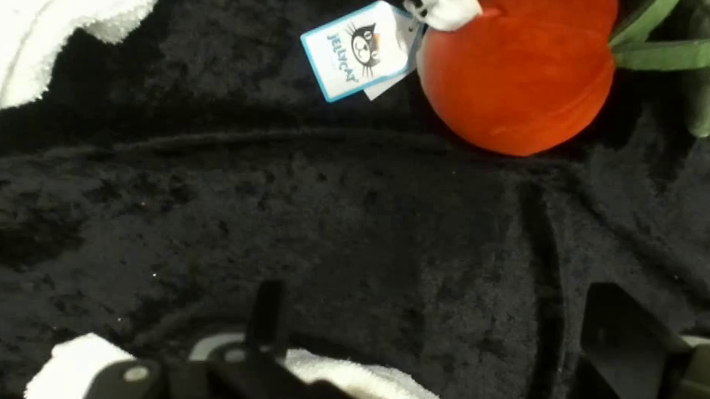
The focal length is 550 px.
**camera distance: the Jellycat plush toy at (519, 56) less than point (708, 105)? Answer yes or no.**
Yes

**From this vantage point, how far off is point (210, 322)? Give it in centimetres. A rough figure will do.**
26

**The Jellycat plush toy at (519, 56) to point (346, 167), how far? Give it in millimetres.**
93

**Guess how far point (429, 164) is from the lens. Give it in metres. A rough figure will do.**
0.26

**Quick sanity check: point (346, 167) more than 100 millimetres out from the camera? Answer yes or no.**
Yes

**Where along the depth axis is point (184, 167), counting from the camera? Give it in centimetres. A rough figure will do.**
25

